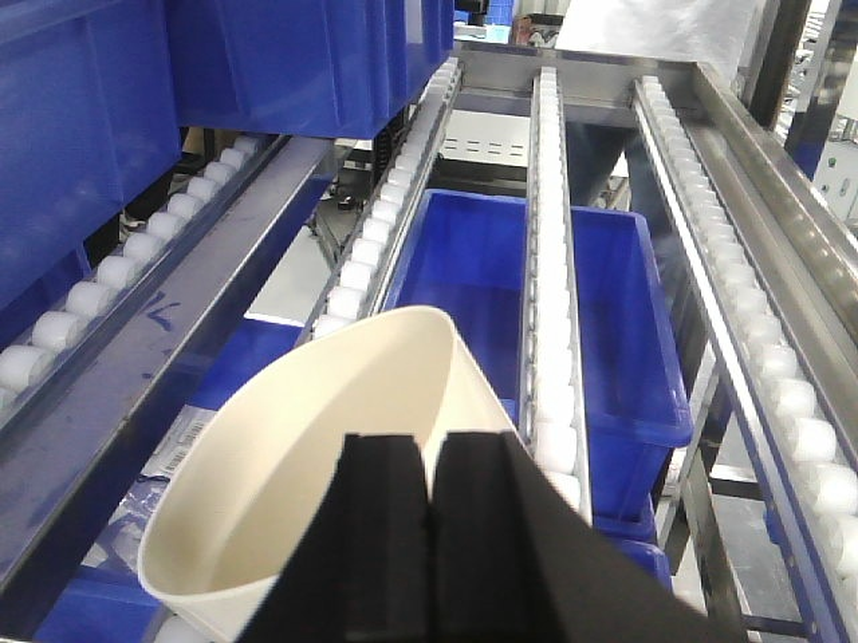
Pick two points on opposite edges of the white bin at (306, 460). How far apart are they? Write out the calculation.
Physical size: about 15.9 cm
Edge pixels: (142, 583), (465, 343)
Size in pixels = sqrt((465 - 142)^2 + (583 - 343)^2) = 402 px
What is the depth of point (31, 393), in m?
0.345
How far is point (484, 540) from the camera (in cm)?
8.6
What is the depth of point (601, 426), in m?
0.686
